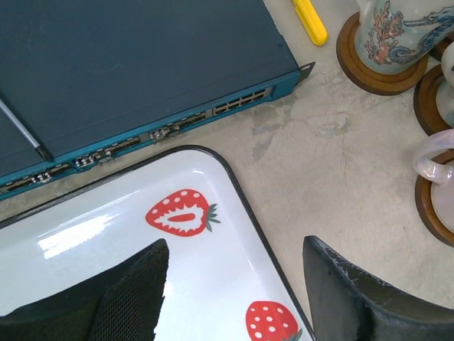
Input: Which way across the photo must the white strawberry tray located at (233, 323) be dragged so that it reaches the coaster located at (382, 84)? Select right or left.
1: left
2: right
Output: 2
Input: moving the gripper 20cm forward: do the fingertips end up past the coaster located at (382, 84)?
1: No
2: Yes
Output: 1
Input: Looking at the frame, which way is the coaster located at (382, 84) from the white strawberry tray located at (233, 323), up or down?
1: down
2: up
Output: 2
